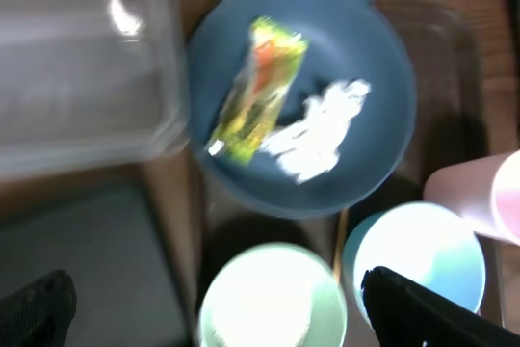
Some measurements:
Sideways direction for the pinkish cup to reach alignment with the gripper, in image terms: left.
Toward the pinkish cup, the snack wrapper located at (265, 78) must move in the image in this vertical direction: down.
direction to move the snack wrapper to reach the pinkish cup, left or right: right
